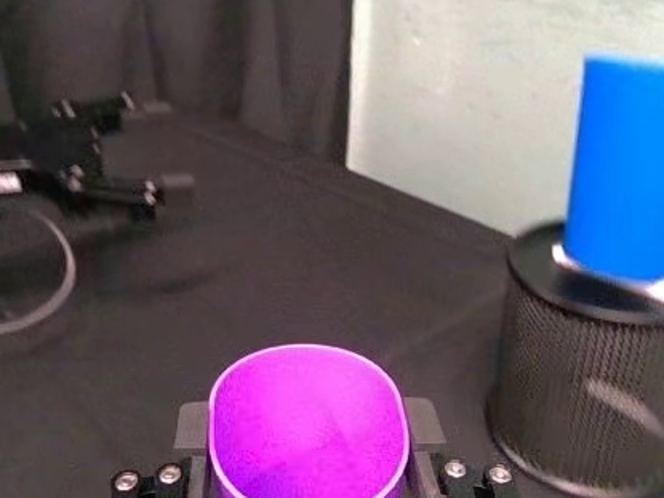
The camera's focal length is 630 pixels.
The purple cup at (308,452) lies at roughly 7.0 inches from the camera.
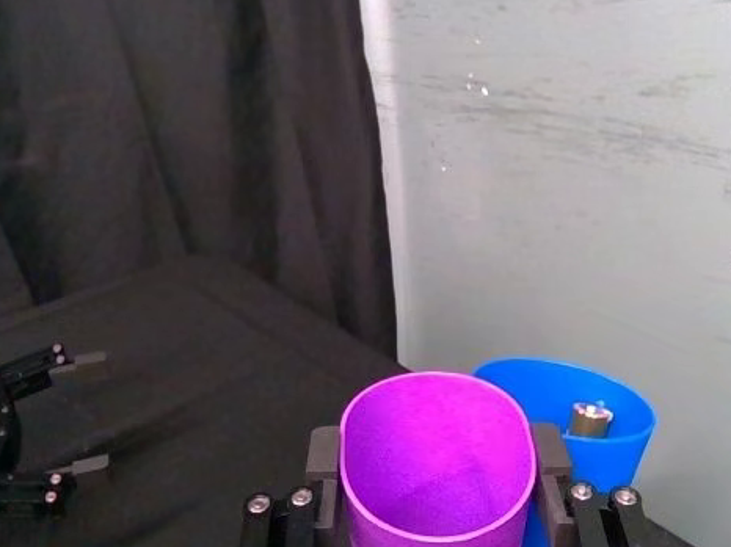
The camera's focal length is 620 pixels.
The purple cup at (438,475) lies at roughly 7.0 inches from the camera.
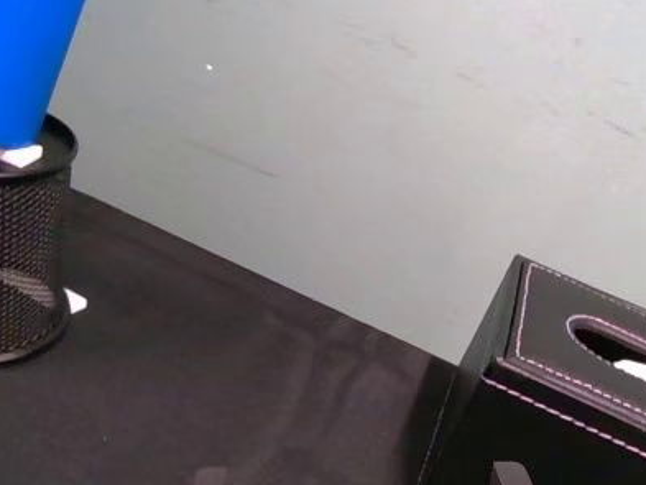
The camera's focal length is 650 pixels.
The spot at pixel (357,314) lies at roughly 30.3 inches from the camera.
